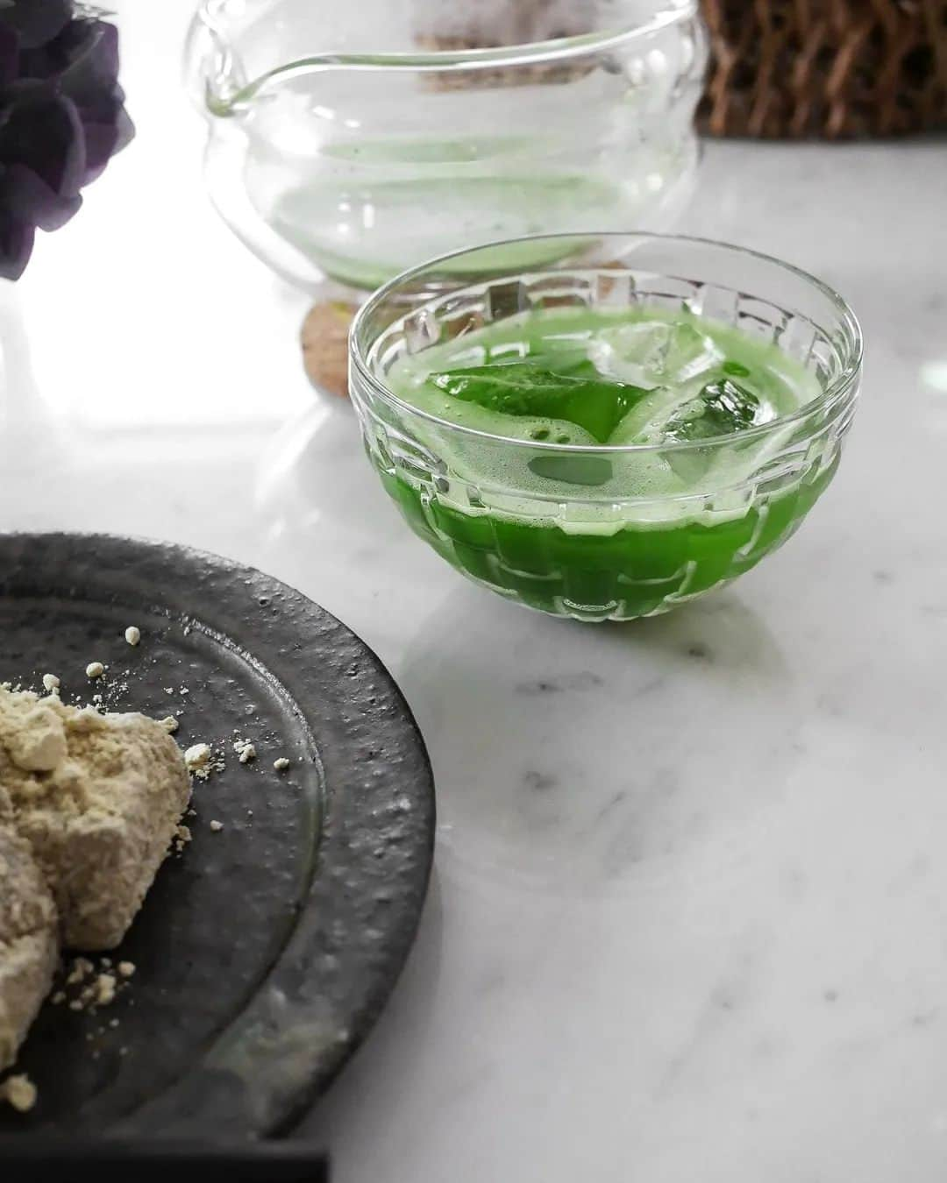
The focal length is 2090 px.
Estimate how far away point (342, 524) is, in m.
0.498
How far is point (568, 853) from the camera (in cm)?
39.9
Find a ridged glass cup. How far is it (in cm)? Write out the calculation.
Pixel: (612, 500)
Endpoints: (367, 447), (854, 412)
Size in pixels = sqrt((854 - 367)^2 + (447 - 412)^2) = 488 px
Real size ≈ 10.0 cm
Distance = focal length * real size / size in pixels = 2090 * 10.0 / 488 = 42.8 cm
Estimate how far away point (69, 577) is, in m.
0.445
